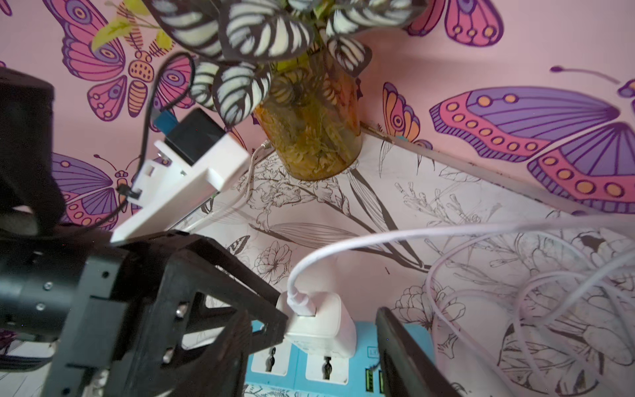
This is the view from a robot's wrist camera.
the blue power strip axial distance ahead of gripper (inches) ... 2
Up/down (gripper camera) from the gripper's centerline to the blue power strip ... down
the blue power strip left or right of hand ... right
